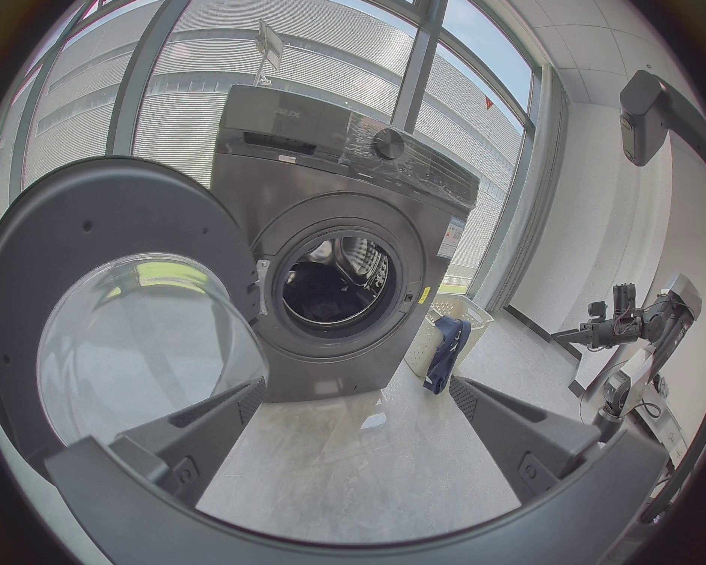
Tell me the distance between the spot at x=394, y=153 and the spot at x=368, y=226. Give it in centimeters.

15.3 centimeters

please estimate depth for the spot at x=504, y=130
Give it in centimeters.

118.0 centimeters

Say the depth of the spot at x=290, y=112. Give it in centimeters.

23.8 centimeters

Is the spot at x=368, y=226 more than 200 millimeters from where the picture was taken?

yes

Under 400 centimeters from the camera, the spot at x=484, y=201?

yes

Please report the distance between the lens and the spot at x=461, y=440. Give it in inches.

22.6 inches

